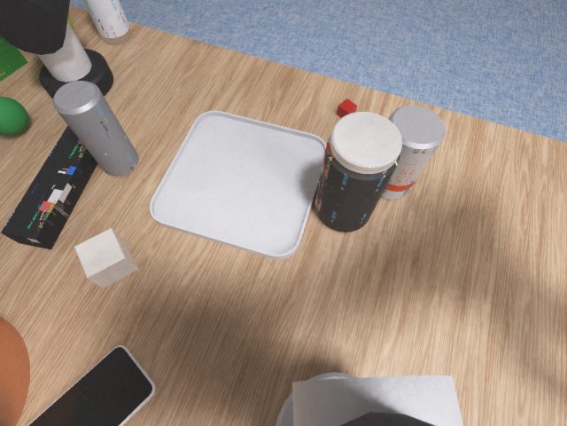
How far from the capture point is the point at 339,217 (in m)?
0.430

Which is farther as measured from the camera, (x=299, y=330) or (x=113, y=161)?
(x=113, y=161)

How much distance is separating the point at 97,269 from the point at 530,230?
1.827 ft

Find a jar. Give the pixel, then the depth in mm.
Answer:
[356,169], 342 mm

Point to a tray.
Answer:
(242,184)

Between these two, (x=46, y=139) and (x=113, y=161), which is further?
(x=46, y=139)

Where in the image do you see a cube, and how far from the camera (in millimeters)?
(105, 258), 401 millimeters

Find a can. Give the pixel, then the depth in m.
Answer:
(415, 146), 0.388 m

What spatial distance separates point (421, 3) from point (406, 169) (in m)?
1.782

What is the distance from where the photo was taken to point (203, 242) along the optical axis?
461mm

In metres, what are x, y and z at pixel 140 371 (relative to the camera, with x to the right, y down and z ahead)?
(-0.157, 0.174, 0.381)

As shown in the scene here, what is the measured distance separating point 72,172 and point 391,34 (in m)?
1.651

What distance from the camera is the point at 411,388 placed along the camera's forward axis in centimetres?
17.6

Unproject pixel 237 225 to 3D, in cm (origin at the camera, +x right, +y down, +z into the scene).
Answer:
(-6.2, 1.7, 46.9)

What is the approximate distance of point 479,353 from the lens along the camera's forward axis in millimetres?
401

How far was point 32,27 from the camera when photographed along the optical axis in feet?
1.482

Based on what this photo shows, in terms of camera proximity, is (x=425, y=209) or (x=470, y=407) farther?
(x=425, y=209)

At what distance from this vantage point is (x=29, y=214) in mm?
437

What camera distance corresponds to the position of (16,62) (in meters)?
0.597

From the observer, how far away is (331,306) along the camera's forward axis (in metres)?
0.424

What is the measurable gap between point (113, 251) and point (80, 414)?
171mm
